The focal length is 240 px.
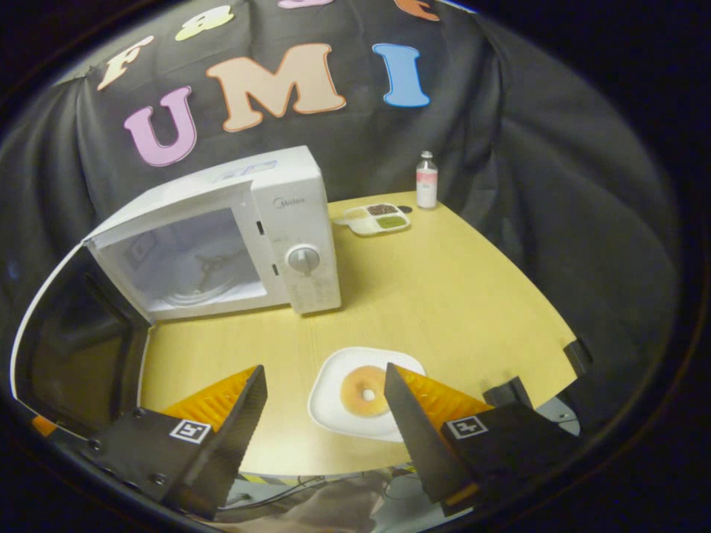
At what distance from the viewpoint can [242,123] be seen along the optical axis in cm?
50.7

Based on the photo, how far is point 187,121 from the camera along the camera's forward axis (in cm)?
44.1

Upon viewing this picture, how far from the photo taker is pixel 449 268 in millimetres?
458

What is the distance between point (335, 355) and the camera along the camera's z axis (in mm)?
321

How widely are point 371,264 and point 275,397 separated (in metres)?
0.334

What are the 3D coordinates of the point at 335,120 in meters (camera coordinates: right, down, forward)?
(-0.041, -0.484, 0.564)

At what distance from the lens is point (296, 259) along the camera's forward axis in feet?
0.983

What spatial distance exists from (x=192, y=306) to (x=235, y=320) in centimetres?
9.5

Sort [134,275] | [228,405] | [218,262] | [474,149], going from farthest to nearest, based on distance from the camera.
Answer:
[474,149]
[218,262]
[134,275]
[228,405]

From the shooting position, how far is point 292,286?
1.118 ft

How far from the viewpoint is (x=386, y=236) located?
566 mm

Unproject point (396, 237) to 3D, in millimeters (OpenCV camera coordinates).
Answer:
(99, -77, 557)

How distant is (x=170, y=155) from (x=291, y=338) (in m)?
0.734

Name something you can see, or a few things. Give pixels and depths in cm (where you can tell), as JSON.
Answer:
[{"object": "yellow wooden table", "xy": [455, 296], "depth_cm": 39.7}, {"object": "round golden doughnut", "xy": [363, 390], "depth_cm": 27.5}, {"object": "white plate", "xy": [329, 389], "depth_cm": 27.8}, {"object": "white box-shaped microwave oven", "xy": [263, 229]}]

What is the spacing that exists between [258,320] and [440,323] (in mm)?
312

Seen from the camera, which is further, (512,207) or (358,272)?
(512,207)

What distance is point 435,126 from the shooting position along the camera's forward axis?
0.608m

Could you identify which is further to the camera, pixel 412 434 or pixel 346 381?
pixel 346 381
